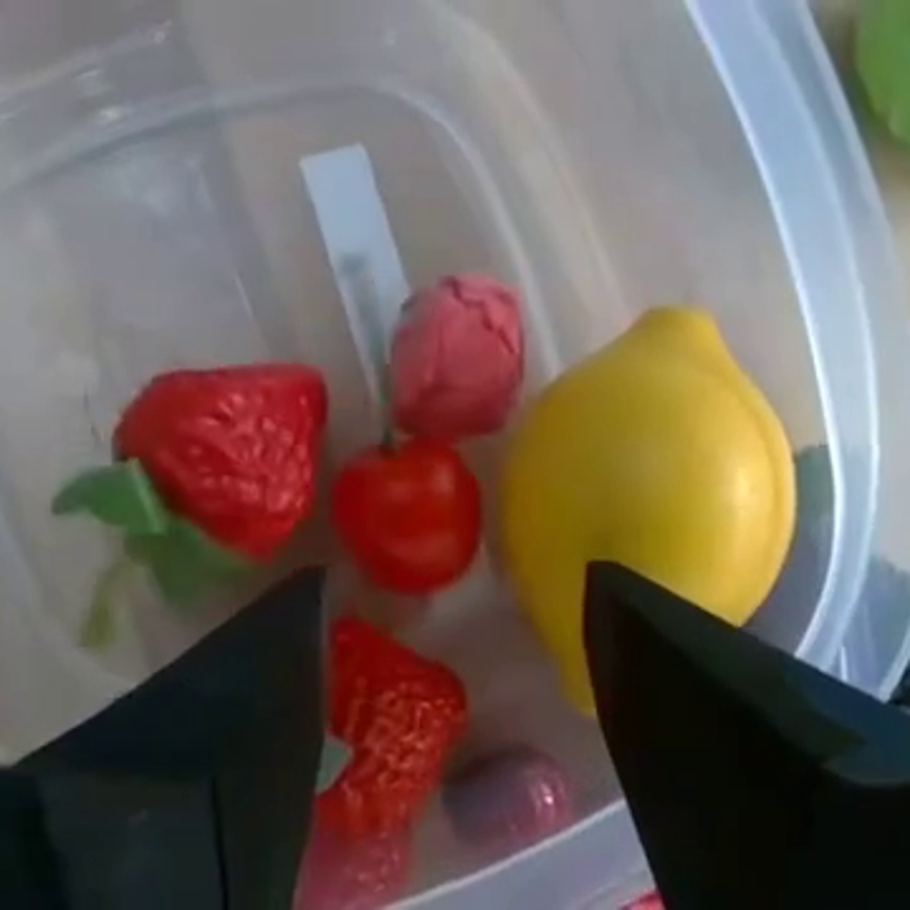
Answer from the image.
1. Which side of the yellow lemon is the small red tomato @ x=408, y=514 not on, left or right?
right
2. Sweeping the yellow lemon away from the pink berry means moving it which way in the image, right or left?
right
